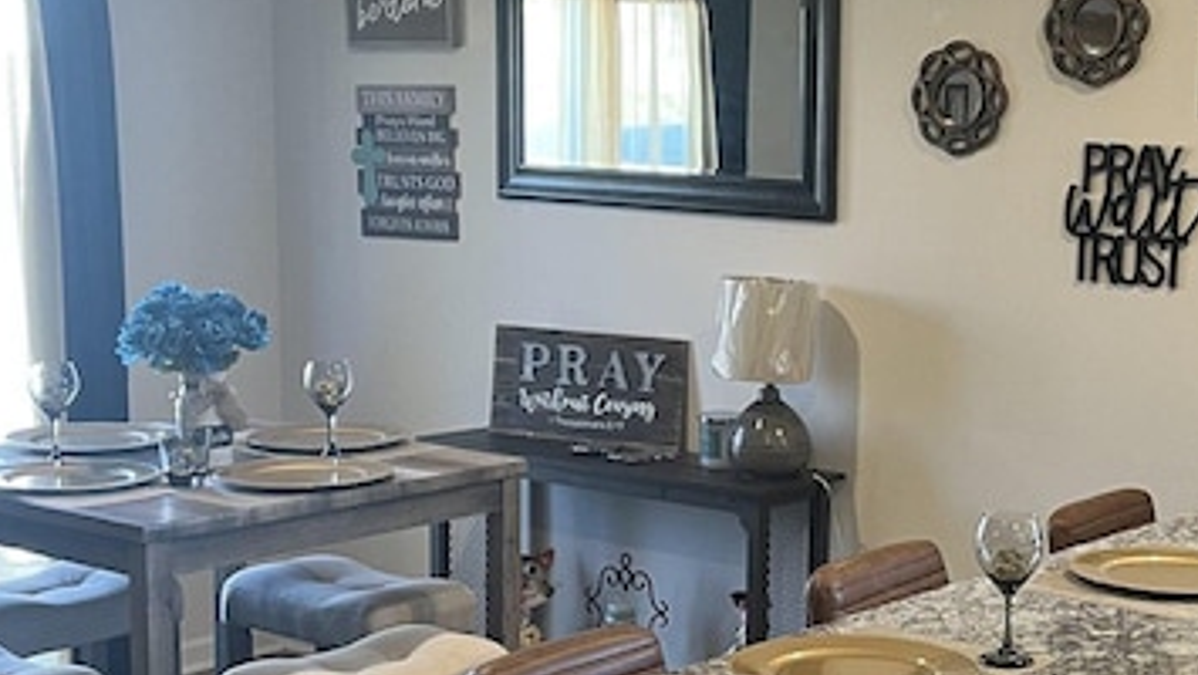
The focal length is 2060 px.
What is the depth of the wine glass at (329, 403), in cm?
419.9
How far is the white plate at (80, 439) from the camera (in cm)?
426.6
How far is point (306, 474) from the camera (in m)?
3.94
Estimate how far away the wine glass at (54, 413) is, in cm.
403.9
